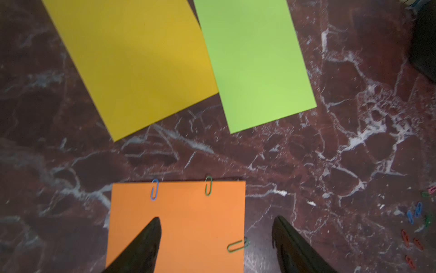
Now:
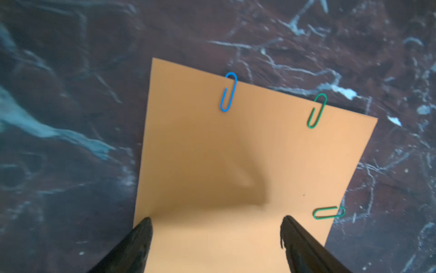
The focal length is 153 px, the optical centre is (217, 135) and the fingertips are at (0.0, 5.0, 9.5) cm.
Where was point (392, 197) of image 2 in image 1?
[325, 250]
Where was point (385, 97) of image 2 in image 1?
[302, 192]
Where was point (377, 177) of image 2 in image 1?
[311, 238]
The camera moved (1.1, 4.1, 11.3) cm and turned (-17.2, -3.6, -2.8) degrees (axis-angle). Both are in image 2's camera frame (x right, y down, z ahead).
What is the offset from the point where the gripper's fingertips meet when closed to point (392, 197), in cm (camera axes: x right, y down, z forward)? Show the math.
In image 1: (325, 250)
Lens distortion: small
With the camera's turn undone = (325, 250) rotated by (17.2, 3.6, 2.8) degrees = (317, 197)
Shift in x = 317 - 392 = -75 px
Pixels from centre = 317 - 217 = 100 px
Depth = (focal length * move right - pixels from centre * move ahead) / shift = (153 * 1.1 - 100 * 11.3) / (-75) = (168.3 - 1130) / (-75) = -961.7 / (-75) = 12.8 cm
Right of the camera: about 14.7 cm
Down from the camera: about 4.9 cm
From the fingertips = (right, down, depth) - fingertips = (14.7, 4.9, 12.8) - (0.0, 5.0, 9.5) = (14.7, -0.1, 3.3) cm
Is that point where the fingertips would close? no
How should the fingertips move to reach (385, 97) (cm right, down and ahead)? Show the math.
In image 1: (302, 192)
Lens distortion: small
With the camera's turn undone = (302, 192) rotated by (17.2, 3.6, 2.8) degrees = (307, 149)
Shift in x = 307 - 385 = -78 px
Pixels from centre = 307 - 217 = 90 px
Depth = (focal length * move right - pixels from centre * move ahead) / shift = (153 * 1.1 - 90 * 11.3) / (-78) = (168.3 - 1017) / (-78) = -848.7 / (-78) = 10.9 cm
Right of the camera = (x - centre x) * depth / focal length = (385 - 217) * 10.9 / 153 = 12.0 cm
Down from the camera = (y - centre y) * depth / focal length = (97 - 135) * 10.9 / 153 = -2.7 cm
From the fingertips = (right, down, depth) - fingertips = (12.0, -2.7, 10.9) - (0.0, 5.0, 9.5) = (12.0, -7.7, 1.4) cm
Is that point where the fingertips would close? no
